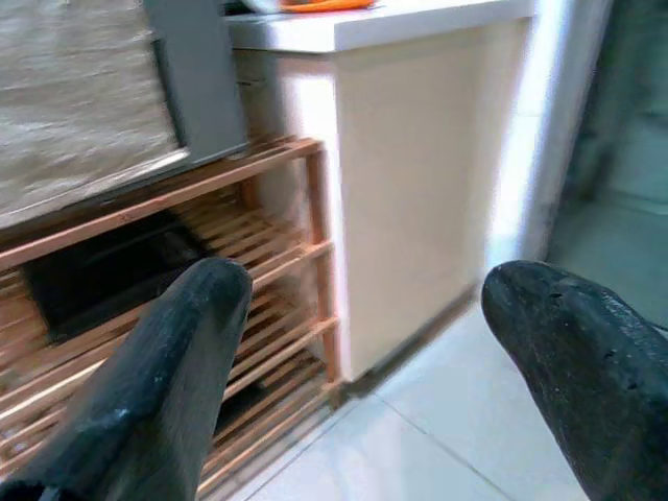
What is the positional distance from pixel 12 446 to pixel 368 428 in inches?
24.97

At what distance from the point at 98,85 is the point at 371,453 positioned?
2.649 feet

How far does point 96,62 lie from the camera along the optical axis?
0.398 m

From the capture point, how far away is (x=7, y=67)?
35.8 centimetres

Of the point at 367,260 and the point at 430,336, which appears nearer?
the point at 367,260

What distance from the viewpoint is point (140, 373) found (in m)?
0.060

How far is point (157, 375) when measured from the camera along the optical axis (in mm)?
60

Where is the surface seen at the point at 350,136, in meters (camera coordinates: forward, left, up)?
(0.628, -0.023, 0.162)

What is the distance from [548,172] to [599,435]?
3.468ft

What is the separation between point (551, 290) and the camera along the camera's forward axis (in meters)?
0.078

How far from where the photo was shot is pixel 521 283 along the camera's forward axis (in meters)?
0.087

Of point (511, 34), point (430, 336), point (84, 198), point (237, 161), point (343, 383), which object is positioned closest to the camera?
point (84, 198)

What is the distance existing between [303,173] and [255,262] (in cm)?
17.7

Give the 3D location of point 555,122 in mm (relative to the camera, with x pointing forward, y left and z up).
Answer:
(910, -480, 265)

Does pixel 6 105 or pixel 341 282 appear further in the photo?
pixel 341 282

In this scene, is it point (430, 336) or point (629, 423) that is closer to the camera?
point (629, 423)

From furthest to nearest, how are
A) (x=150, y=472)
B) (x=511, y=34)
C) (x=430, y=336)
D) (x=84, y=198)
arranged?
(x=430, y=336), (x=511, y=34), (x=84, y=198), (x=150, y=472)

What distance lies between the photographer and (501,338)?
96 millimetres

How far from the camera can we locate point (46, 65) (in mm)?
374

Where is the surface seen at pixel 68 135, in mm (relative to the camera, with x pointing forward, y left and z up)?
(402, 256, 105)

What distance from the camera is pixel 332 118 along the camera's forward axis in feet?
1.983

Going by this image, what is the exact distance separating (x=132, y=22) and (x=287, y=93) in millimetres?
266

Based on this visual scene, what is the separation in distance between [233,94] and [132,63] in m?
0.123
